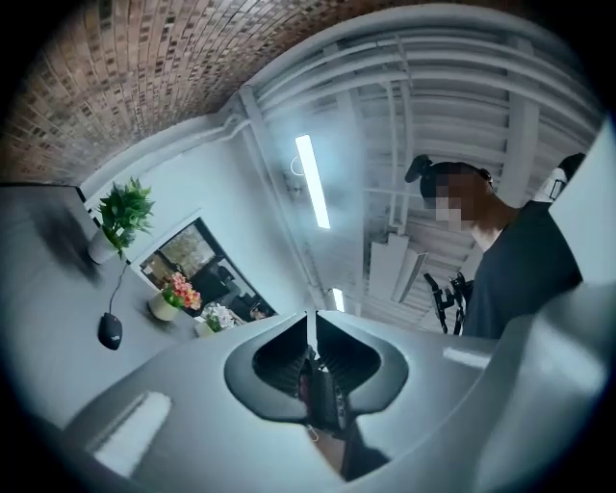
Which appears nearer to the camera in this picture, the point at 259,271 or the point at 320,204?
the point at 320,204

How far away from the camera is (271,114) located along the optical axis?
1447 millimetres

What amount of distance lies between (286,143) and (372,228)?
1999mm

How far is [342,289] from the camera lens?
410.0 centimetres

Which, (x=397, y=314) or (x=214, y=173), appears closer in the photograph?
(x=214, y=173)

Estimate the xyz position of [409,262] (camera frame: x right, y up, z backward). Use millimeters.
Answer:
(1442, -266, -1828)

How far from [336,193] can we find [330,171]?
349mm

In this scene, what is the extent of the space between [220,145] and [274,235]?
2079 mm

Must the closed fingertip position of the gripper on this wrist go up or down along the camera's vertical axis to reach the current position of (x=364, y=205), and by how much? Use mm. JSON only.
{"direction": "up", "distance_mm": 562}

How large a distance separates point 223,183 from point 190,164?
59.0 centimetres

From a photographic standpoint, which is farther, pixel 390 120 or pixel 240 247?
pixel 240 247

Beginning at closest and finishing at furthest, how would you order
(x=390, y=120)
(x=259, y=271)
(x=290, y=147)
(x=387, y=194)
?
(x=390, y=120) < (x=387, y=194) < (x=290, y=147) < (x=259, y=271)

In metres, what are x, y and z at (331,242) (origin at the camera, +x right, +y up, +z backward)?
(0.489, 0.037, -3.078)

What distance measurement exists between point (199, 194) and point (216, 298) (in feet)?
4.97

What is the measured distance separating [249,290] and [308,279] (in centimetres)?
153.6

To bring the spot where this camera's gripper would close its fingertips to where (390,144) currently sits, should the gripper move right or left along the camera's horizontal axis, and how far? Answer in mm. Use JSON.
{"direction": "right", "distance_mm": 911}

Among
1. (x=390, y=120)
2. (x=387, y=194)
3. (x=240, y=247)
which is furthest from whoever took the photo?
(x=240, y=247)

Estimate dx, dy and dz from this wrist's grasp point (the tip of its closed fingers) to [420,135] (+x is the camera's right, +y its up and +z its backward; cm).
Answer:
(114.0, 117.6, -95.4)

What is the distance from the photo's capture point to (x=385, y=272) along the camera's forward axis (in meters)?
2.23

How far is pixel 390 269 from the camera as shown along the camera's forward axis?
6.935 feet

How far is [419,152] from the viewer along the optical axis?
1188mm

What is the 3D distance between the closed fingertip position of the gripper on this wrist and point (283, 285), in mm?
4189

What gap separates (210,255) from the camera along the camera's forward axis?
8.057ft

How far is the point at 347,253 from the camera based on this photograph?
2.99m

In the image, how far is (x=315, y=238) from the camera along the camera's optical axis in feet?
10.93

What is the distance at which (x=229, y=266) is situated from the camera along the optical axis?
9.050 ft

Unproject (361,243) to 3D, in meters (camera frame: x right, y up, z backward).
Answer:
(0.819, 0.012, -2.180)
